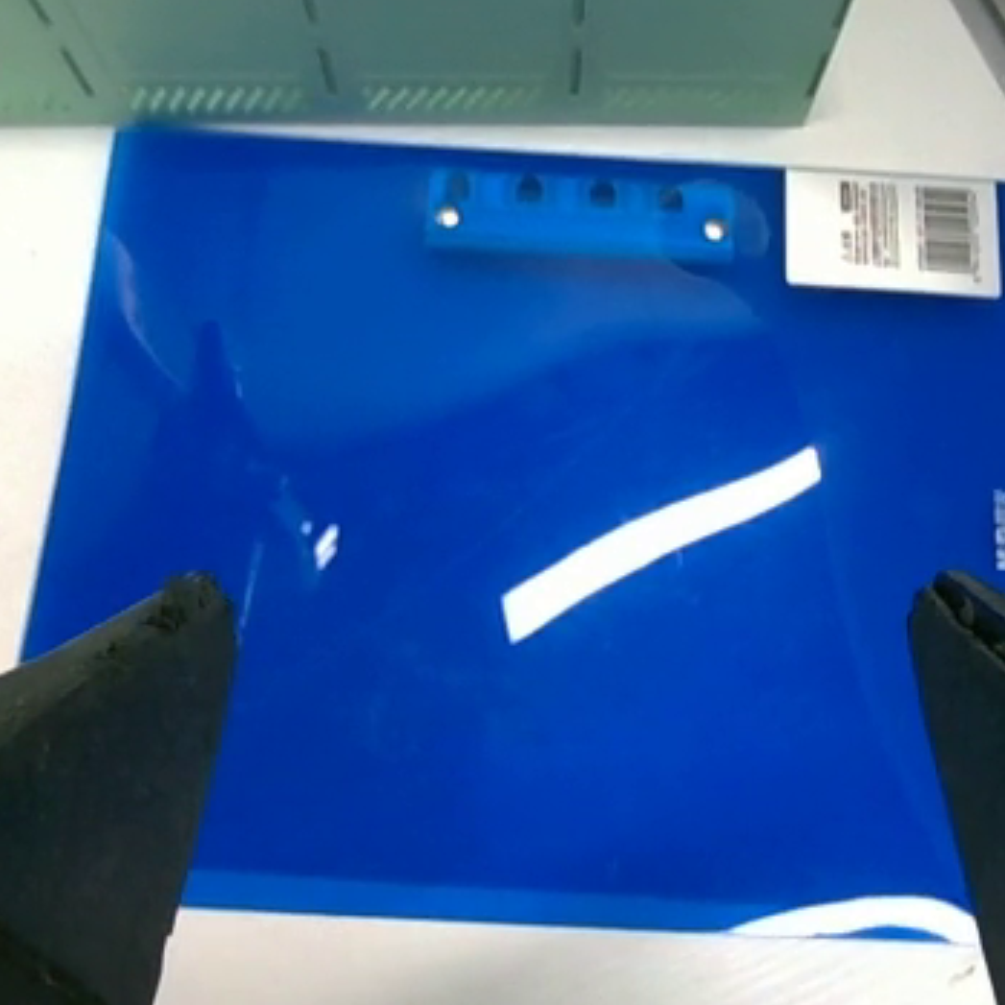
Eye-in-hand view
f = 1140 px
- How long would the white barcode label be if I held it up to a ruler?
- 70 millimetres.
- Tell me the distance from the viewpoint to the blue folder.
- 342 millimetres.
